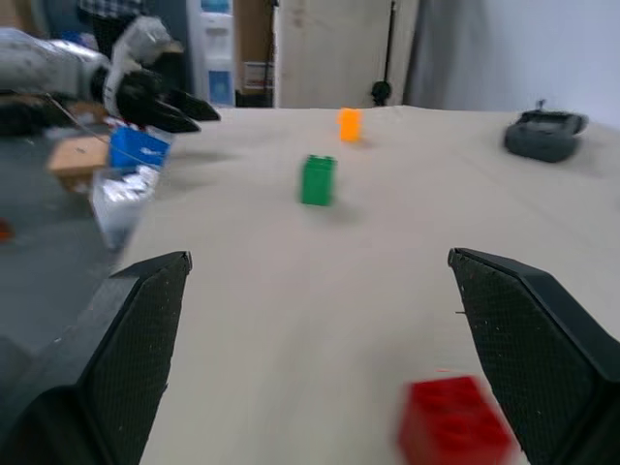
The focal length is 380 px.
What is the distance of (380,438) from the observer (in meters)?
0.176

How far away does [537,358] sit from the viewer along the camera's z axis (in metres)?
0.068

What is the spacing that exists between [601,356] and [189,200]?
0.365 meters

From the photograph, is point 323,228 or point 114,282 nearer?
point 114,282

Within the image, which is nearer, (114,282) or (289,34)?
(114,282)

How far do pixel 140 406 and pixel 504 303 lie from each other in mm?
74

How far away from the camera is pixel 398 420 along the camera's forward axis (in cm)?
18.3

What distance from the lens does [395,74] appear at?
1199 mm

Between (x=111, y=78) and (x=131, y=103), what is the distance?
0.033 m

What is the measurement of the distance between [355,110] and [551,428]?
0.544 m

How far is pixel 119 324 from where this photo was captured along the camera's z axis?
64mm

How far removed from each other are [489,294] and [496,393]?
21 mm

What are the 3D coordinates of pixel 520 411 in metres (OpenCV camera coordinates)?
(0.041, 0.034, 0.073)

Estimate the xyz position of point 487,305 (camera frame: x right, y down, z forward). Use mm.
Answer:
(41, 17, 86)

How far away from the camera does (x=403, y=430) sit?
6.63 inches

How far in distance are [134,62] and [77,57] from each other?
0.211 ft

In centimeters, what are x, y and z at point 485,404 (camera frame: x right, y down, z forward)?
(7.0, 6.7, 14.9)

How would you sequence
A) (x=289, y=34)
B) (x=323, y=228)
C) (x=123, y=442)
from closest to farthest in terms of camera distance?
1. (x=123, y=442)
2. (x=323, y=228)
3. (x=289, y=34)

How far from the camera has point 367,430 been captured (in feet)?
0.586

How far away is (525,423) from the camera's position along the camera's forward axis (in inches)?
2.79

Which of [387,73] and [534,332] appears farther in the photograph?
[387,73]

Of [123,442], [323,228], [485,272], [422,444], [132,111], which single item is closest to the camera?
[123,442]

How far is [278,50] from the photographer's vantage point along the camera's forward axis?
1.102 m
